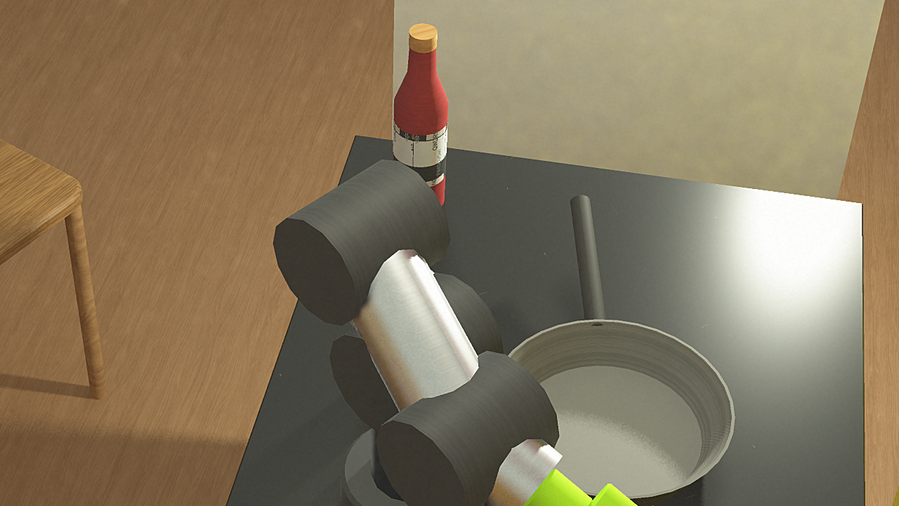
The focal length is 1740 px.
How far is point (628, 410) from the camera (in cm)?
175.6
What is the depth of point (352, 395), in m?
1.542
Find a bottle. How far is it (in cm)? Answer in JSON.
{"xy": [422, 112], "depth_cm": 188.2}
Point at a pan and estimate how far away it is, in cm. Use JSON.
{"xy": [626, 394], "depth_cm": 177.3}
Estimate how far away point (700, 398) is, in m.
1.752
